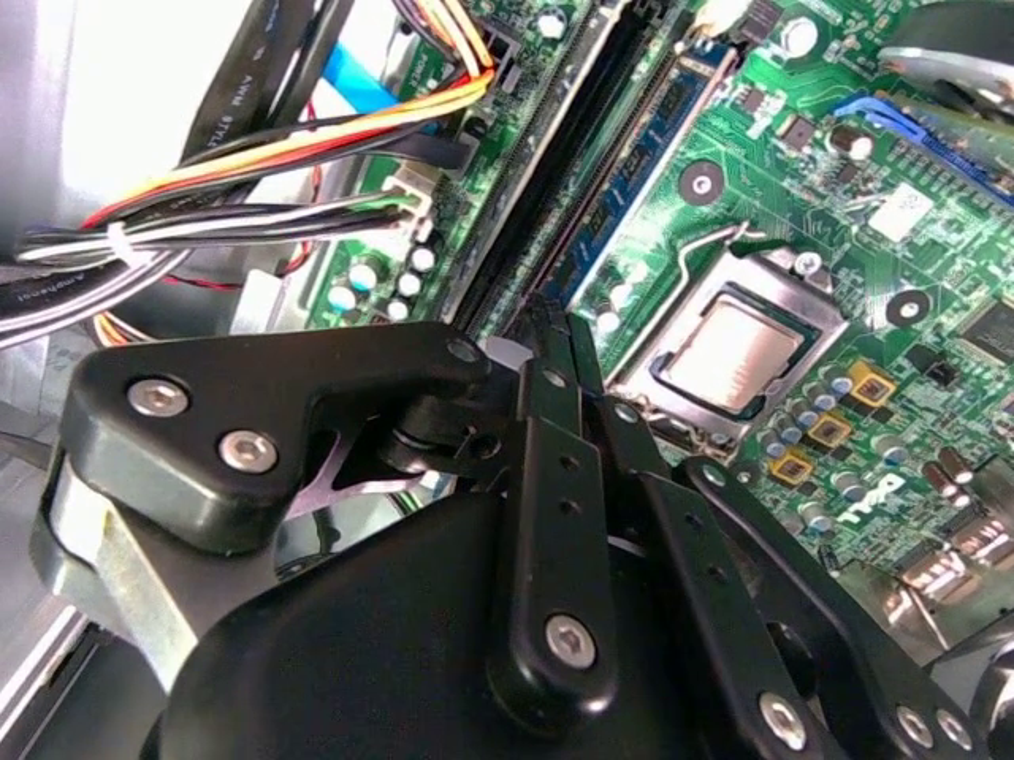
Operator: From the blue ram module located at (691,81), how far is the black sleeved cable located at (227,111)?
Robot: 101mm
